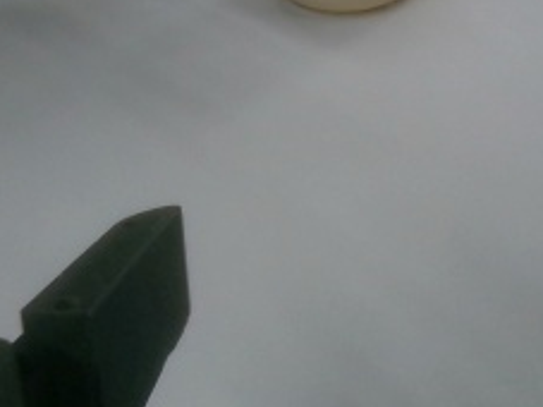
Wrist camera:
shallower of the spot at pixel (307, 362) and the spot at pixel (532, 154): the spot at pixel (307, 362)
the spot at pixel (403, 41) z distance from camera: 30.2 centimeters
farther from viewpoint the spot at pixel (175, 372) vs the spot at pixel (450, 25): the spot at pixel (450, 25)
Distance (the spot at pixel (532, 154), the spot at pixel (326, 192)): 9.7 centimeters
